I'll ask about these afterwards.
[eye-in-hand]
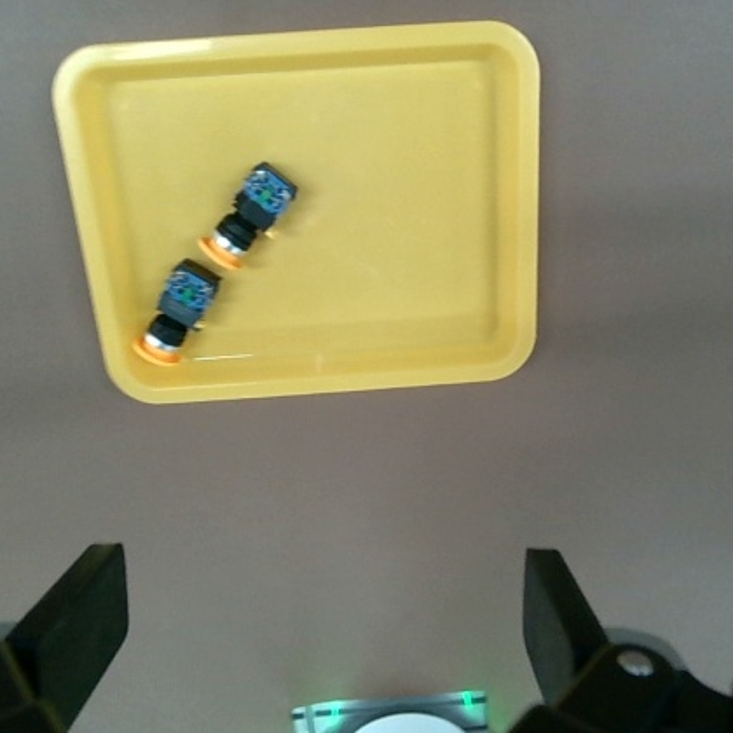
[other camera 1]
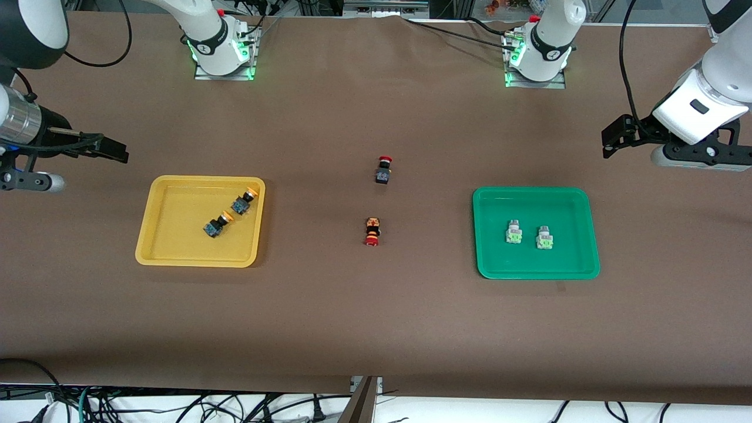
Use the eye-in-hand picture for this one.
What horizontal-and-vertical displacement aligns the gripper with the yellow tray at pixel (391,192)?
2.5 centimetres to the right / 11.3 centimetres up

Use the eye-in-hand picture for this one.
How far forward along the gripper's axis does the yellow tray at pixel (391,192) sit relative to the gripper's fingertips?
36.7 centimetres

